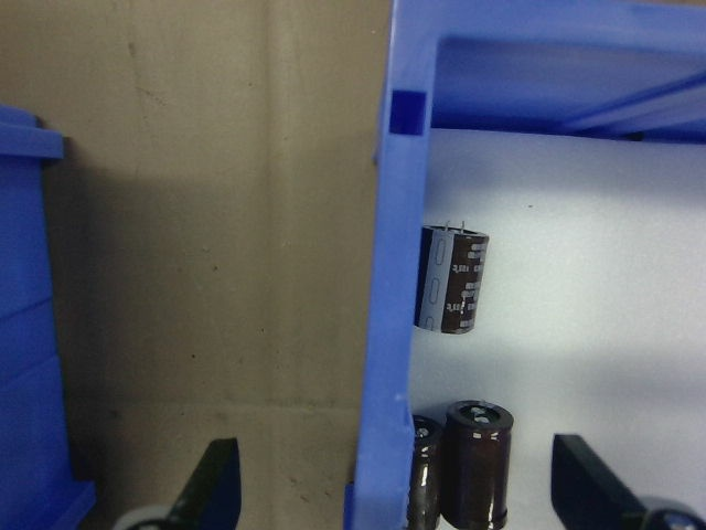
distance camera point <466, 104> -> 19.4cm.
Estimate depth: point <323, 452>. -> 28.4cm.
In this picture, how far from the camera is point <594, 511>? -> 12.0cm.
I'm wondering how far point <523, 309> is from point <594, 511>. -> 13.5cm.
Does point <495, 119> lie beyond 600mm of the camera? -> No.
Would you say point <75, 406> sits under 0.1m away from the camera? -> No.
